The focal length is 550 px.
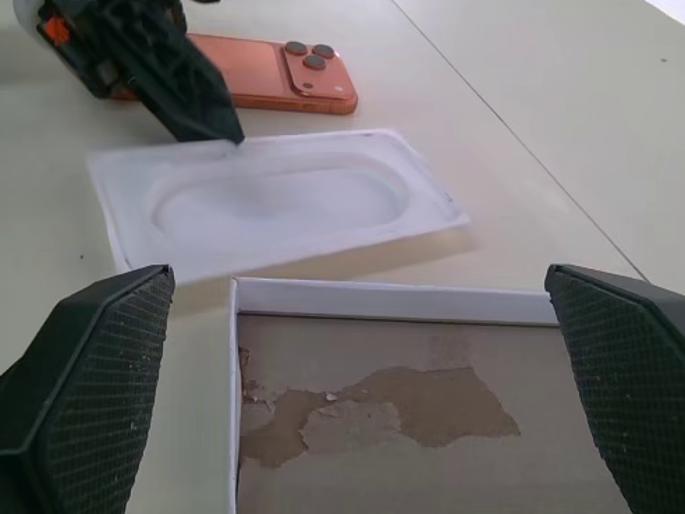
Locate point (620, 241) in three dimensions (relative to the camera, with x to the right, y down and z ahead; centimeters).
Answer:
(15.7, -0.9, 31.7)

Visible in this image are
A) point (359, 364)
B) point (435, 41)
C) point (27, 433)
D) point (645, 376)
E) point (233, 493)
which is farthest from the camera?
point (435, 41)

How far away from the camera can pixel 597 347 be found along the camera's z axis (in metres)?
0.086

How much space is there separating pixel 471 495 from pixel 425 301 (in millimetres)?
76

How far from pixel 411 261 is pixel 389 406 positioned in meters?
0.081

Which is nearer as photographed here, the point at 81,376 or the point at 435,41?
the point at 81,376

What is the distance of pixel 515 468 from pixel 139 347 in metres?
0.161

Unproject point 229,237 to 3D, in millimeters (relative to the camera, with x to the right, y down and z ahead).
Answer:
(-51, -9, 246)

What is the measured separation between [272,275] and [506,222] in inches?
5.45

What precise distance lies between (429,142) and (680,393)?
0.963 ft

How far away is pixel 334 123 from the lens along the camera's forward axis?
34.0 centimetres

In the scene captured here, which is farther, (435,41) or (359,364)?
(435,41)

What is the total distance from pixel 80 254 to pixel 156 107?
8.9 centimetres

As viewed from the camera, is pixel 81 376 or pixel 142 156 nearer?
pixel 81 376

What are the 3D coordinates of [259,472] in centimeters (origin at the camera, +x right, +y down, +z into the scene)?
(-2.7, 6.9, 17.6)

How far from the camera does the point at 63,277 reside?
0.689ft

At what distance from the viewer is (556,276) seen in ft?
0.321

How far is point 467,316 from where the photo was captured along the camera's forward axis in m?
0.238

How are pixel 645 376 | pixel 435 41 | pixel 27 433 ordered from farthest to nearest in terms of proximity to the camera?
pixel 435 41 → pixel 645 376 → pixel 27 433

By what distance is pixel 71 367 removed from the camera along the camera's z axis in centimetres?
6.2

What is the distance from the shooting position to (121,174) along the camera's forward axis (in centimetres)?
25.7

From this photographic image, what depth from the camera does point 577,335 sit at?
9.1cm

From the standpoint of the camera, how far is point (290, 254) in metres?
0.248
